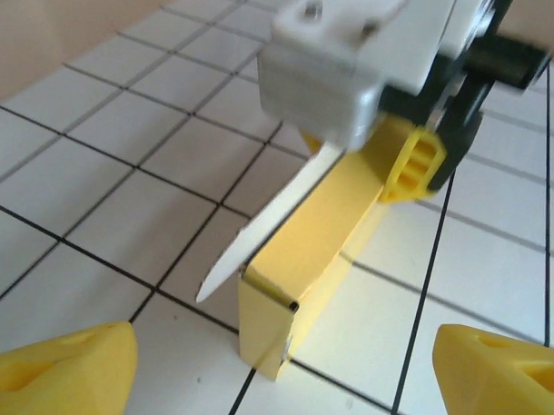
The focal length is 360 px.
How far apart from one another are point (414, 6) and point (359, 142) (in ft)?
0.131

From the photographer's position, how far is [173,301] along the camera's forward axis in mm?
285

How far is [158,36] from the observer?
0.531 m

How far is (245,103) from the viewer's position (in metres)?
0.447

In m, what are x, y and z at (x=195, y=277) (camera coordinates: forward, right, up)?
(0.299, -0.068, -0.058)

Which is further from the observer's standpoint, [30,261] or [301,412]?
[30,261]

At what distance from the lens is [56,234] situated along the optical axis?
0.315m

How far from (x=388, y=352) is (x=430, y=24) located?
24.1 cm

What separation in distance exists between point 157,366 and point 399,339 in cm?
18.3

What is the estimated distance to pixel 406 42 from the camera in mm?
96

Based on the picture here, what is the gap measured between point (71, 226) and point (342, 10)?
11.94 inches

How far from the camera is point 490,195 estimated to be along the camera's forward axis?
0.378 m

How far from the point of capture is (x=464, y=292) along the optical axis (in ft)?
1.002

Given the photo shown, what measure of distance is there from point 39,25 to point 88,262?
1.024 feet

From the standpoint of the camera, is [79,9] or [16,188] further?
[79,9]

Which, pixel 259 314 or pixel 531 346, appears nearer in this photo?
pixel 531 346

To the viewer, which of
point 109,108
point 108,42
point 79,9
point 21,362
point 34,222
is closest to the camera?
point 21,362

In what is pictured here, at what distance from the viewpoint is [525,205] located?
14.63 inches

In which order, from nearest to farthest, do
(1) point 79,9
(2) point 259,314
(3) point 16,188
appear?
(2) point 259,314 < (3) point 16,188 < (1) point 79,9

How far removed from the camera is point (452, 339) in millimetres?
84

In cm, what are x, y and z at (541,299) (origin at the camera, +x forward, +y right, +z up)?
(30.6, 23.0, -8.0)

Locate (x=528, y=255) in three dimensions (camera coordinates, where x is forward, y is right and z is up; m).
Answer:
(0.333, 0.237, -0.045)

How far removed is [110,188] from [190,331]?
16.8cm
